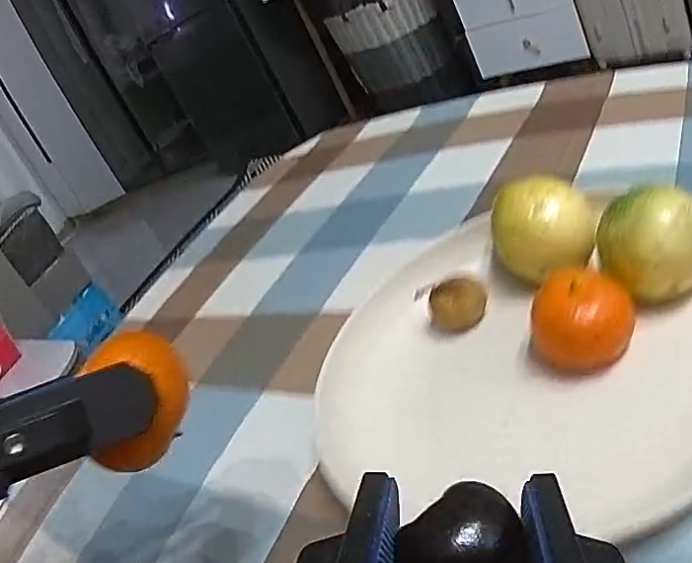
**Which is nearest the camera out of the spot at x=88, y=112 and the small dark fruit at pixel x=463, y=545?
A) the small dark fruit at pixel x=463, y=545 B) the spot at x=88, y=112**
A

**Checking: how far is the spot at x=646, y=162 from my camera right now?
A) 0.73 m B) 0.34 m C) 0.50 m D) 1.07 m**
B

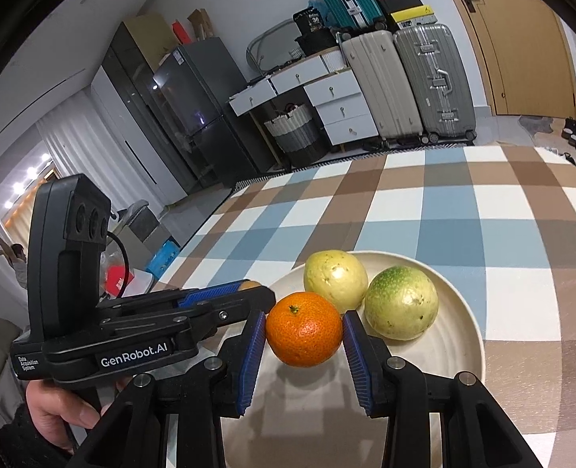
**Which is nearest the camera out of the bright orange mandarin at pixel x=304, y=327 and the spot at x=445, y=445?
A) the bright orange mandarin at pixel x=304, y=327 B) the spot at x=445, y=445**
B

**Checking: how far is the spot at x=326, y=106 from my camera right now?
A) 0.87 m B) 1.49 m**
B

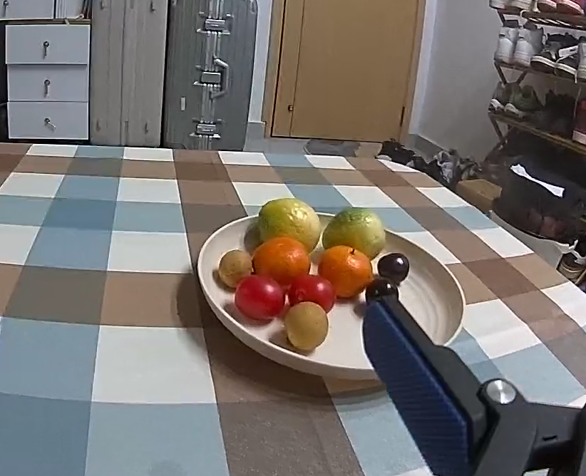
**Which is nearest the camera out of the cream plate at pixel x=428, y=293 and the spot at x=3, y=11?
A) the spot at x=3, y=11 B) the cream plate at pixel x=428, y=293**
B

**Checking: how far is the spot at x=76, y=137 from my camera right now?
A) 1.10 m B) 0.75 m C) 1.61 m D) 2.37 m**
C

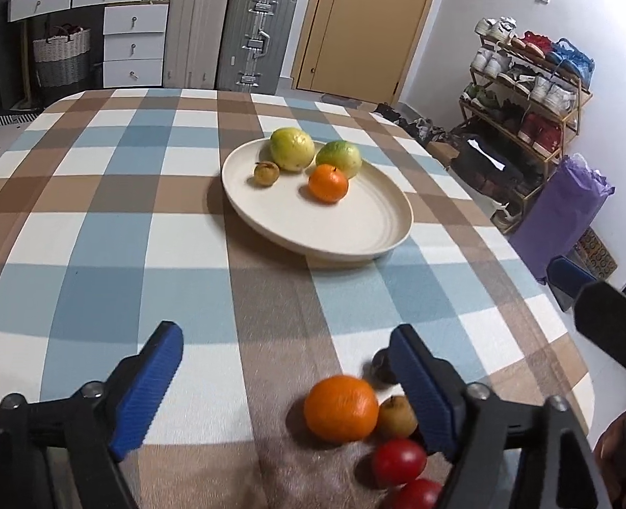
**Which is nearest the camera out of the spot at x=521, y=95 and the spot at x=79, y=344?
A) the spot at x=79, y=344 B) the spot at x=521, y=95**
A

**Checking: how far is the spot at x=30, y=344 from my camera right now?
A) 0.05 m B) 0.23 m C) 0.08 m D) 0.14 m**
D

